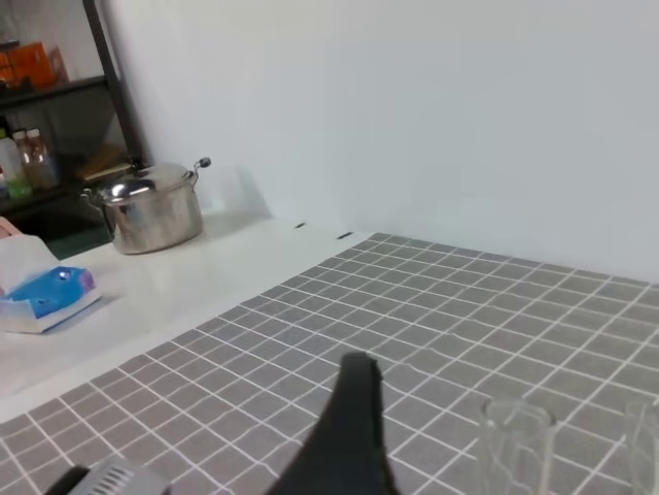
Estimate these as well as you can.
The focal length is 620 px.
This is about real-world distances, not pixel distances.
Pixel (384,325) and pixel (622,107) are 35.9cm apart.
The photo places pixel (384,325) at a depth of 76.3cm.
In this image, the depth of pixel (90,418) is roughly 69.1cm.
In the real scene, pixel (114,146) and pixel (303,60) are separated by 103.2cm, point to point.
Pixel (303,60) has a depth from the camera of 108.0cm.
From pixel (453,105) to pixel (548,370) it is 41.4cm.
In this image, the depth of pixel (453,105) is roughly 86.9cm.
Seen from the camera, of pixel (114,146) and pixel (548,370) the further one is pixel (114,146).
